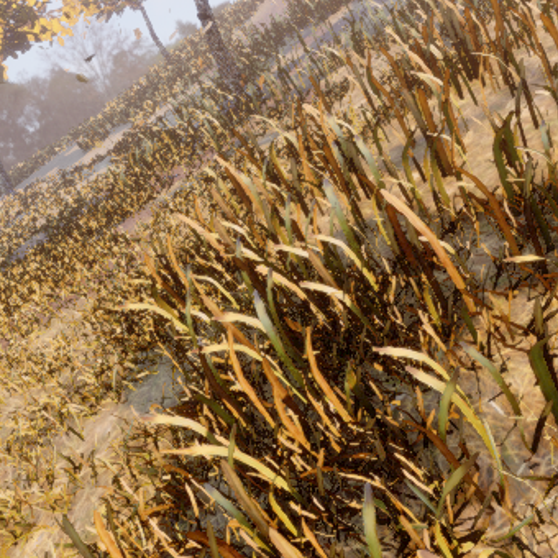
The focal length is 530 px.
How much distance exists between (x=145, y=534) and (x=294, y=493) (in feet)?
4.44

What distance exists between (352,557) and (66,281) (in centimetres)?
975

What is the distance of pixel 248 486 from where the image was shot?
3.43 m

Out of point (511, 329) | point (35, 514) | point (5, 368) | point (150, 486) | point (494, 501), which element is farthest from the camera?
point (5, 368)

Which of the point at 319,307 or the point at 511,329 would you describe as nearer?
the point at 511,329

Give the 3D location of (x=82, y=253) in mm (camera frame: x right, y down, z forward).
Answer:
(-4505, -574, 12111)

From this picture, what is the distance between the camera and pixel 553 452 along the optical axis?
2813 mm

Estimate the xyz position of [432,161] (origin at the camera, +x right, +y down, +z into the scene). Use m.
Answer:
(1.48, -1.12, 5.05)

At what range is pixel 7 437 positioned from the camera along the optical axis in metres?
7.18

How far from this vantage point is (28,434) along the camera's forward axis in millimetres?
6646

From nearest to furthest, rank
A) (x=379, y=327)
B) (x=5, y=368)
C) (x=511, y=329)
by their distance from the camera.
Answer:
(x=511, y=329)
(x=379, y=327)
(x=5, y=368)

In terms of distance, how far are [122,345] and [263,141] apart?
24.0ft

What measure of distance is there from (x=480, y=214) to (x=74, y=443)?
5115 mm

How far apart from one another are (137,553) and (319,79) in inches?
519

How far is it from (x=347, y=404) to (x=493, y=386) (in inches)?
37.8

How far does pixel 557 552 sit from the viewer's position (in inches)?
95.8

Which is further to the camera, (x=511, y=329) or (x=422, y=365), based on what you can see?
(x=422, y=365)

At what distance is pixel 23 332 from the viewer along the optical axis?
9.43 m

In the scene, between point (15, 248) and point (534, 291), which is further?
point (15, 248)

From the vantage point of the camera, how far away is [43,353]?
27.9ft

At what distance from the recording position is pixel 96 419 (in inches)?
247

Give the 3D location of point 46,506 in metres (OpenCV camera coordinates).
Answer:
(-2.37, 2.32, 5.36)

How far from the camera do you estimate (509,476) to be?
284cm
